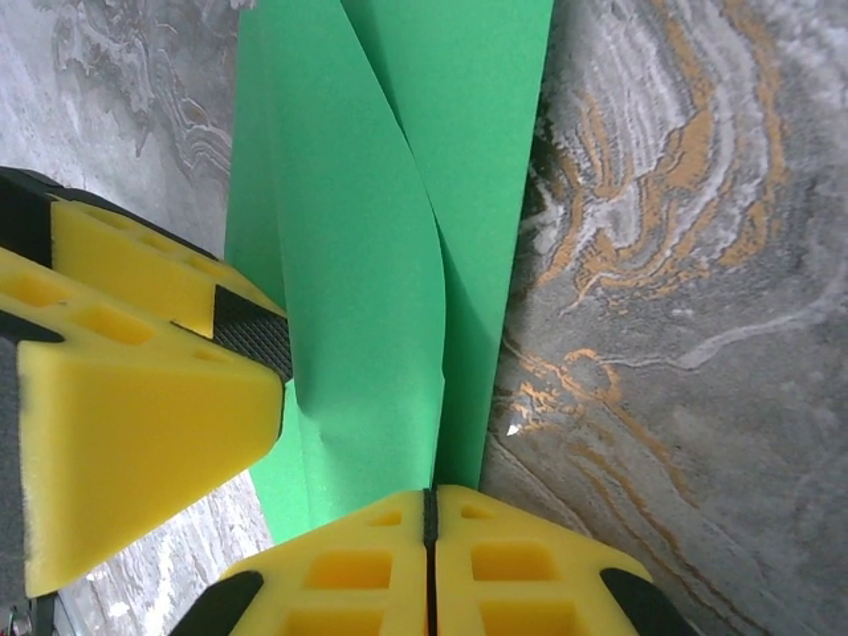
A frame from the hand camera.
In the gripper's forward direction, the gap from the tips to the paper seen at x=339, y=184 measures 1.3 inches.
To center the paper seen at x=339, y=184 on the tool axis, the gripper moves 0.7 inches to the left and 2.1 inches up.
